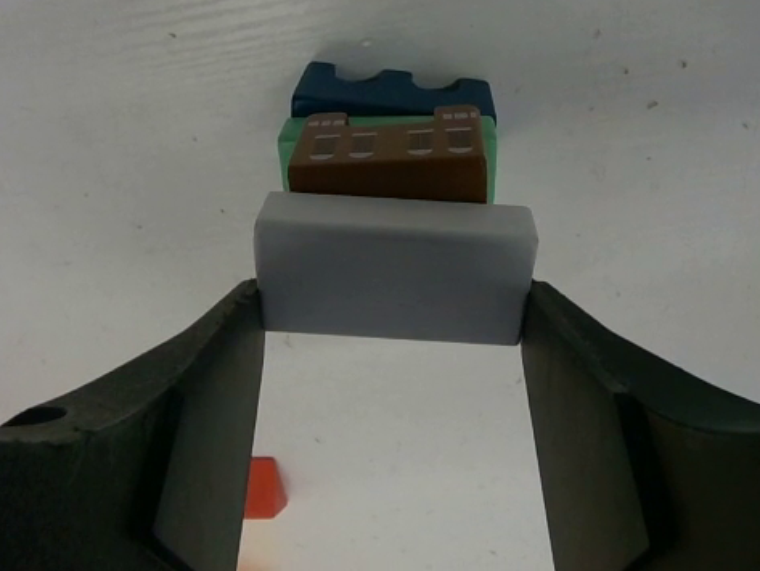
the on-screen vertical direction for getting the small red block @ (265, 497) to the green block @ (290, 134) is up
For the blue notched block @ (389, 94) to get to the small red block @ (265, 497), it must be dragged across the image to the left.
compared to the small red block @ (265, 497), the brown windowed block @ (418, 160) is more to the right in this shot.
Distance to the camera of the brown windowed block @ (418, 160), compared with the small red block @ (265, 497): closer.
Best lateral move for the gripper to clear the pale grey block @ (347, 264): right.
